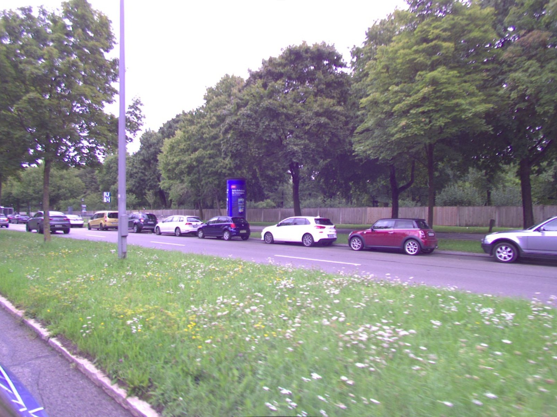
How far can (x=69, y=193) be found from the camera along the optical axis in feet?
231

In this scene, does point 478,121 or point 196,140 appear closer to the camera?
point 478,121

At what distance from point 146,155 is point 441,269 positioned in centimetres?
6916

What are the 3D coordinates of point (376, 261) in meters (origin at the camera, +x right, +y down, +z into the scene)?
(3.25, 1.69, 11.43)

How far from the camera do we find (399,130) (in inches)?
556

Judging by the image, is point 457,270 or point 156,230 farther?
point 156,230

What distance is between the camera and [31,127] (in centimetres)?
1253

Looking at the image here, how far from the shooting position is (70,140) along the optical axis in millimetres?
11339

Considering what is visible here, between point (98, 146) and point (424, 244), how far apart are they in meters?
12.0

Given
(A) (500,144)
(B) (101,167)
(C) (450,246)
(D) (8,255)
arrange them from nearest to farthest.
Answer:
1. (D) (8,255)
2. (B) (101,167)
3. (C) (450,246)
4. (A) (500,144)

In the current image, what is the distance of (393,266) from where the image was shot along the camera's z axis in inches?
399

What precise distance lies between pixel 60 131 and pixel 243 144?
978cm

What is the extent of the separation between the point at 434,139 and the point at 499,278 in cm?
729

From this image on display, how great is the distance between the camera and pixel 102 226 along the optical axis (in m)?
31.9

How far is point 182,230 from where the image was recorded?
2384 centimetres

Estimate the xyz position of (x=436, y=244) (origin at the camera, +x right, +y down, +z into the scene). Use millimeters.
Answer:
(6191, 1358, 13554)

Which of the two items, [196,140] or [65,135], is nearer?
[65,135]

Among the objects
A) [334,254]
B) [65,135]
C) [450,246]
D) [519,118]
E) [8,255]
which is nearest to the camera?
[8,255]

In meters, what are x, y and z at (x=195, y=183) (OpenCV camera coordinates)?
(-8.51, -2.48, 35.75)

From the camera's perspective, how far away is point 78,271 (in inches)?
284

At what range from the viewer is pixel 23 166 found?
1143 centimetres

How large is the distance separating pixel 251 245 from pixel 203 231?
4721 mm

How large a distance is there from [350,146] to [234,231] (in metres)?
8.52
